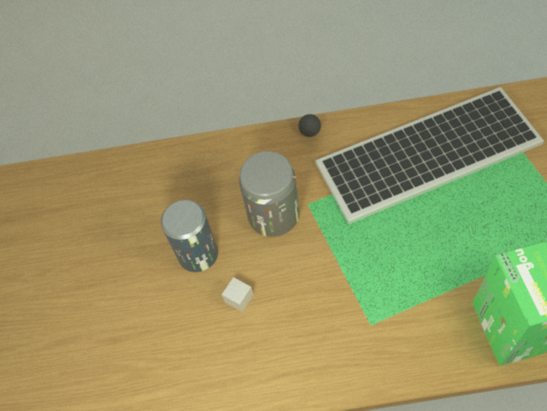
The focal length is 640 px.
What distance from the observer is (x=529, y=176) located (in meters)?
1.046

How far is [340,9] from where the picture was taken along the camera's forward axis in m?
2.458

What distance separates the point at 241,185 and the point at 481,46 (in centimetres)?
165.4

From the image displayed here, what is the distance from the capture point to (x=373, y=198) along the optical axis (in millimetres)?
1032

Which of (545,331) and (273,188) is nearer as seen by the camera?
(545,331)

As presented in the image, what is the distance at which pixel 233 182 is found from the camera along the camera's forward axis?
3.585ft

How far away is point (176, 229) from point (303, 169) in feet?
0.908

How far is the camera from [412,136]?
1.086 m

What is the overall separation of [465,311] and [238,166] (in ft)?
1.447

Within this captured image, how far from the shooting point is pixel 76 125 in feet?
7.497

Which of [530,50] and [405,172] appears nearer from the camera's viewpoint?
[405,172]

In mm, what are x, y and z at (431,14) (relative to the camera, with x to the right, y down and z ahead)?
(591, -717, 2403)

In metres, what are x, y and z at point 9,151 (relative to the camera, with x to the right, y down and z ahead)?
(-0.930, -0.189, 2.253)

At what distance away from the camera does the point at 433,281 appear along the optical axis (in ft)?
3.182

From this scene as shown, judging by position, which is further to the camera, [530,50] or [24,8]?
[24,8]

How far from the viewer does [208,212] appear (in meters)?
1.067

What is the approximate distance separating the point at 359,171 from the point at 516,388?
973 millimetres
